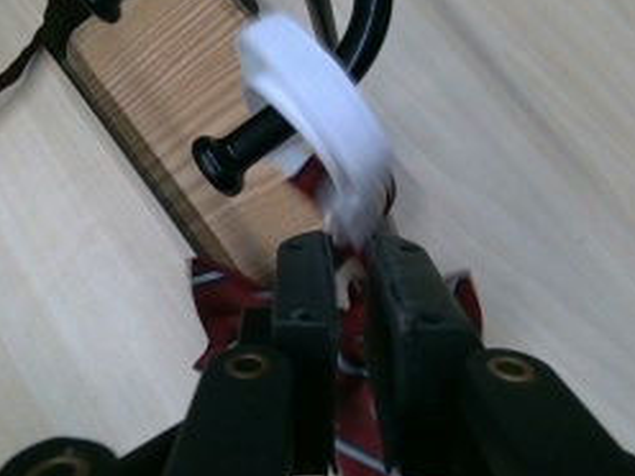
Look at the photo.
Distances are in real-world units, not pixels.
What's the straight distance from the spot at column 80, row 308 over to the spot at column 42, row 331? I'd say 0.025 metres.
Tell me how far into the scene the spot at column 556, row 29 sits, measured from the camera. Maybe 0.304 metres.
camera to the spot at column 108, row 93 distance pls Maybe 0.305 metres.
